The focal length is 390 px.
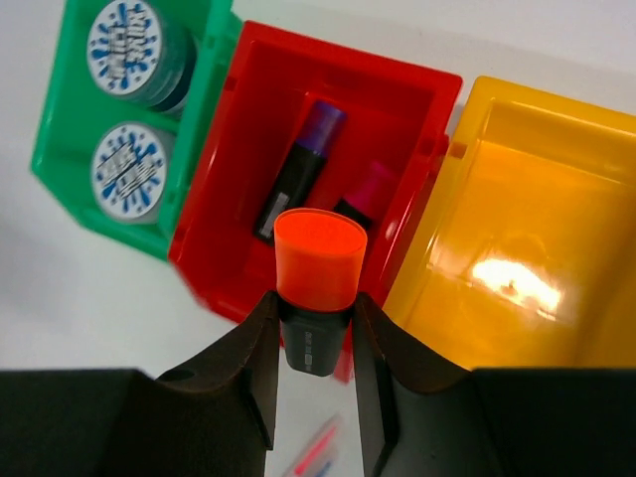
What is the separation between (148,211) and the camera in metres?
0.236

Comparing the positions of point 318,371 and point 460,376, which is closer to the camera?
point 460,376

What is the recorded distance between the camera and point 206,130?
226 mm

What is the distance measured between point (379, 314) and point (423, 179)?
90mm

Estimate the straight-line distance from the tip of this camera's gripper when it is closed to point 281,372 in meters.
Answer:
0.163

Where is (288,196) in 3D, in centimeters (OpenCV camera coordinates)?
(-2.5, -3.2, 26.6)

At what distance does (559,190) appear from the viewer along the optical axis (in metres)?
0.227

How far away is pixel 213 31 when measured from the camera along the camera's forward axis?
0.696 feet

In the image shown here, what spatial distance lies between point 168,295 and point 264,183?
0.130 m

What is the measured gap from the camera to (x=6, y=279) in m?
0.377

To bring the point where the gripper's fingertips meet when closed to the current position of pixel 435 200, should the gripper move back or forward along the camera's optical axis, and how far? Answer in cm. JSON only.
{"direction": "forward", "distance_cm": 3.6}

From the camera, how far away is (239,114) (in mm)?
221

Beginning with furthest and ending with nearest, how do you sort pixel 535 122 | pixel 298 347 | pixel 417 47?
pixel 417 47 → pixel 535 122 → pixel 298 347

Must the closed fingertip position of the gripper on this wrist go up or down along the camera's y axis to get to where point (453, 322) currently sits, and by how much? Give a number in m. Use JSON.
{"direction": "down", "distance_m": 0.029}

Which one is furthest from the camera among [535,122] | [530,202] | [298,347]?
[530,202]

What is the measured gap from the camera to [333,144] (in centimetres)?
26.5

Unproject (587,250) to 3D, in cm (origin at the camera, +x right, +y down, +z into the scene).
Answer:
(15.0, 0.4, 22.2)

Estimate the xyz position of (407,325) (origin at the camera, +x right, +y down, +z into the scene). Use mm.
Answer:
(55, 54, 258)

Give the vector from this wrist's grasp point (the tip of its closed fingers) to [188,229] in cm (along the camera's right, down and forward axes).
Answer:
(-7.4, -3.0, 7.2)

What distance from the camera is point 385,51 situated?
0.860ft

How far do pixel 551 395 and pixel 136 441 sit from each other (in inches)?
1.49

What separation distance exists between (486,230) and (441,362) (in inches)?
7.00

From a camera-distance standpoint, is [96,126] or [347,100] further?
[96,126]

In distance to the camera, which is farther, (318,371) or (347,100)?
(347,100)

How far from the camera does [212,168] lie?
0.216 metres

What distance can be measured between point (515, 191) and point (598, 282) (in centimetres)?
6.9

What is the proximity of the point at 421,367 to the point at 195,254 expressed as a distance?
182 millimetres
